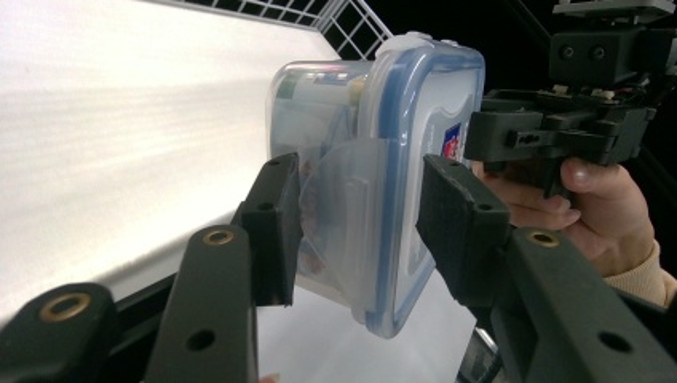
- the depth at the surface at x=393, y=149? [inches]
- 4 inches
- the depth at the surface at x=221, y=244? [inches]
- 3 inches
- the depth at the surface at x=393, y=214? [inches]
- 4 inches
